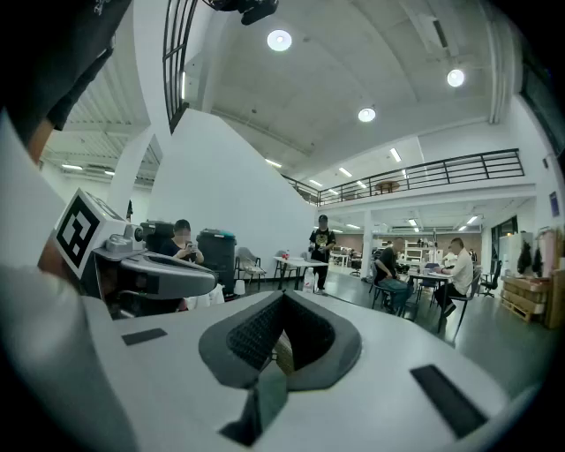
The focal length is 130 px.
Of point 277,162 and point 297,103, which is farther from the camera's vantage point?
point 277,162

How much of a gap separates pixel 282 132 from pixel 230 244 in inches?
218.43

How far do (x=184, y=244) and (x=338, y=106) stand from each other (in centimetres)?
565.4

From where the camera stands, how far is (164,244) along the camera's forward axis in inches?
42.94

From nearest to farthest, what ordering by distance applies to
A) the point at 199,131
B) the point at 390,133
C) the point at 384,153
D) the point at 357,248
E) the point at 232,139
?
the point at 199,131, the point at 232,139, the point at 390,133, the point at 384,153, the point at 357,248

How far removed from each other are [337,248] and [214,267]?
22.638ft

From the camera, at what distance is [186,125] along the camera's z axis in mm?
1878

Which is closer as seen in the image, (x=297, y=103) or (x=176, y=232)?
(x=176, y=232)

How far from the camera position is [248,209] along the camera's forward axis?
8.698 feet

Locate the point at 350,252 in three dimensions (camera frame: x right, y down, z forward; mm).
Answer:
(3577, 1455, 6789)

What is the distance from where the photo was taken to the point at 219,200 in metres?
2.31

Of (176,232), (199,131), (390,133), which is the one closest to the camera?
(176,232)

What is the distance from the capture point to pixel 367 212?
3893 mm

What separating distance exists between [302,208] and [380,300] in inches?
109.19

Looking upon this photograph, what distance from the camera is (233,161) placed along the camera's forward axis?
2.46 metres

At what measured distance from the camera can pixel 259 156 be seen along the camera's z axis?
2818 mm

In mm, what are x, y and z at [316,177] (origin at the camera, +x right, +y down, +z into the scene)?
(1895, -2908, 7503)

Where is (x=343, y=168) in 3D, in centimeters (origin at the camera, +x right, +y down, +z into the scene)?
(311.8, -304.9, 635.3)

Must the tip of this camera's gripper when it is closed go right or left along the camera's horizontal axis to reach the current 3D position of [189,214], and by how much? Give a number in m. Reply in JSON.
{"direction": "left", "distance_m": 1.612}

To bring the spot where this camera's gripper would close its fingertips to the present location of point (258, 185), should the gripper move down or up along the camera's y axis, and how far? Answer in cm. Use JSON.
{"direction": "up", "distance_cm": 92.7}

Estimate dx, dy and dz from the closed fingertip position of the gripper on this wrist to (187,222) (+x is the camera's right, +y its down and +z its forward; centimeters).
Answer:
(-103.6, -8.9, 115.2)

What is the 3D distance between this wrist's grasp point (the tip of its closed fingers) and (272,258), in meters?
2.94

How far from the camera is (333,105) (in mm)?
3468

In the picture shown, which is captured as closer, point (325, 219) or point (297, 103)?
point (325, 219)

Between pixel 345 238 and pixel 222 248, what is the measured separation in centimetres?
762.1

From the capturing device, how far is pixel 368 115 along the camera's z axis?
2.73 meters

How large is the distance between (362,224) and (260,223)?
536.1cm
